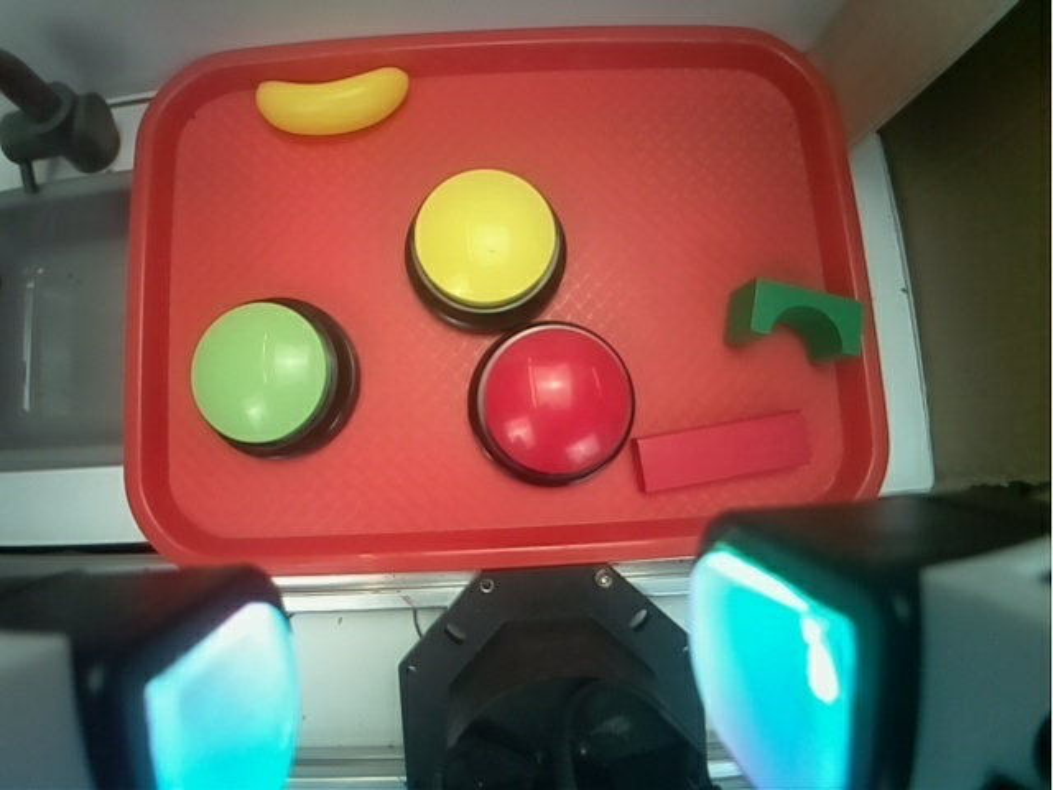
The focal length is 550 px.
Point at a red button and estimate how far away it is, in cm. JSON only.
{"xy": [552, 399], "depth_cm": 26.7}
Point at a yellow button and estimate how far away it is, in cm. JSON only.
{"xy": [486, 244], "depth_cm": 26.2}
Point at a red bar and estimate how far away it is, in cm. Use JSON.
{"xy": [726, 450], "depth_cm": 28.6}
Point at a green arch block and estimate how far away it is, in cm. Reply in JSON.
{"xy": [795, 316], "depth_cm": 29.0}
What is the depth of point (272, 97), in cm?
29.7
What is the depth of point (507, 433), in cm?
26.9
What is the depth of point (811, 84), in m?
0.306
